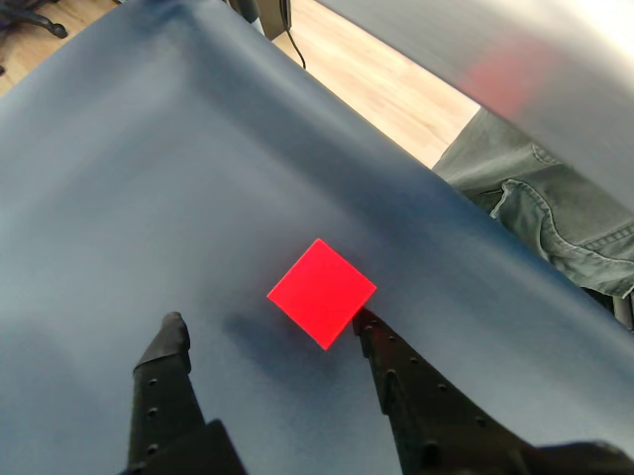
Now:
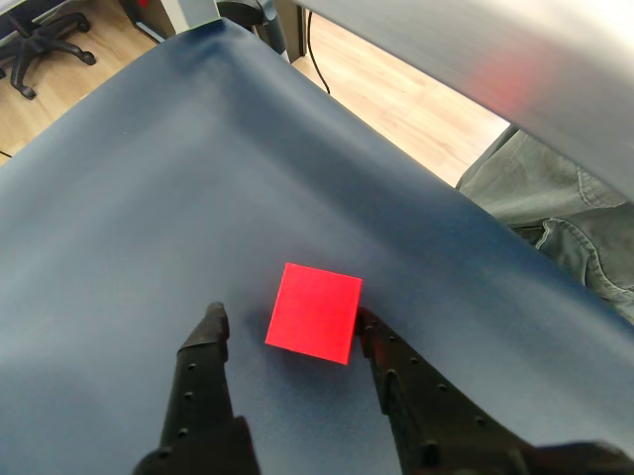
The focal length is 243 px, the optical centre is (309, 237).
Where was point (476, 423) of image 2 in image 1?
on the gripper
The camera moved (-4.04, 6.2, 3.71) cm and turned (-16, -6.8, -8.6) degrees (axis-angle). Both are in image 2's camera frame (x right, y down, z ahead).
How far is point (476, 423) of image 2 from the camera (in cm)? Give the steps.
In image 1: it moves with the camera, so can't triangulate
Depth ≈ 6.3 cm
